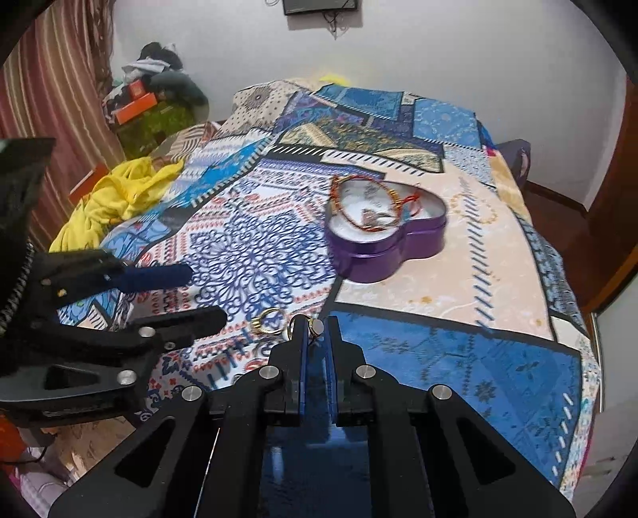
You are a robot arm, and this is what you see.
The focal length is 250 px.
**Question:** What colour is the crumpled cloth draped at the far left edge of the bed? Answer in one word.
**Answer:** Yellow

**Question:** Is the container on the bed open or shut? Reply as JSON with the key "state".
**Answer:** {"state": "open"}

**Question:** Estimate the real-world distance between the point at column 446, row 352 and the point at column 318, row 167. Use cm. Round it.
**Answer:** 25 centimeters

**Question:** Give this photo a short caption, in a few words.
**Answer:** Robot grippers over a patchwork-patterned bed

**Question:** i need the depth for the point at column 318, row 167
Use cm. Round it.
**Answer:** 29 centimeters

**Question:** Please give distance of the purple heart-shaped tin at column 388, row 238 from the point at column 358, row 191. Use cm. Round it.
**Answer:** 8 centimeters

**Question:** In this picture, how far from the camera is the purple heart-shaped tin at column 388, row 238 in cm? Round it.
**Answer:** 15 centimeters

